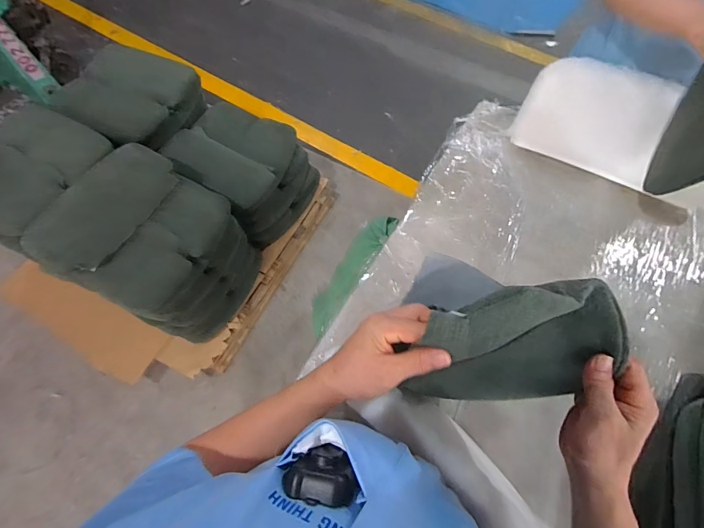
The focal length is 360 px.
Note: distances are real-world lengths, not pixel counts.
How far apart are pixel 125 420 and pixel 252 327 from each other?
1.851 ft

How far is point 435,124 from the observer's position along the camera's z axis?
198.2cm

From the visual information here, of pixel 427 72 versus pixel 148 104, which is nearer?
pixel 148 104

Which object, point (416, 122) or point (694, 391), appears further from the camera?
point (416, 122)

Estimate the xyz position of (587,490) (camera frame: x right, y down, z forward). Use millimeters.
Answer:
(237, 228, 359)

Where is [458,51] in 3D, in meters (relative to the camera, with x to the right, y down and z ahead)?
(0.605, -1.212, 2.036)

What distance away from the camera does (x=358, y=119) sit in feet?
6.932

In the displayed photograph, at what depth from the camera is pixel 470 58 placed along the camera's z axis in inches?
78.07

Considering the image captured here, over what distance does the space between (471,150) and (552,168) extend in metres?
0.214

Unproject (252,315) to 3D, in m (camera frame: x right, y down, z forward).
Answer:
(-0.426, 0.220, 1.534)

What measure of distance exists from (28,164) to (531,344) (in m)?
1.547

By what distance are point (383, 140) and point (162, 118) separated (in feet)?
3.801

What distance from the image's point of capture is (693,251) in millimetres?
837

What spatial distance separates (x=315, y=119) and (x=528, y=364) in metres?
1.993

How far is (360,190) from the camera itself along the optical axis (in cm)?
189.1

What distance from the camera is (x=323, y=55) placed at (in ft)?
7.296

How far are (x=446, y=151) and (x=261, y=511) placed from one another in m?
0.925

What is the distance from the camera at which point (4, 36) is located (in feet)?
5.840

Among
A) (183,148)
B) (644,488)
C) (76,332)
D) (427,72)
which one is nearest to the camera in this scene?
(644,488)

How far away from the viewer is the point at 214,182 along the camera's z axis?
1313 millimetres

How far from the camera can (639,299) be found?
791 millimetres

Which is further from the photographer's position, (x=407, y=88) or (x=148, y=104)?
(x=407, y=88)

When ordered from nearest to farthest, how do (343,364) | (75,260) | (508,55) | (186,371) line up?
1. (343,364)
2. (75,260)
3. (186,371)
4. (508,55)
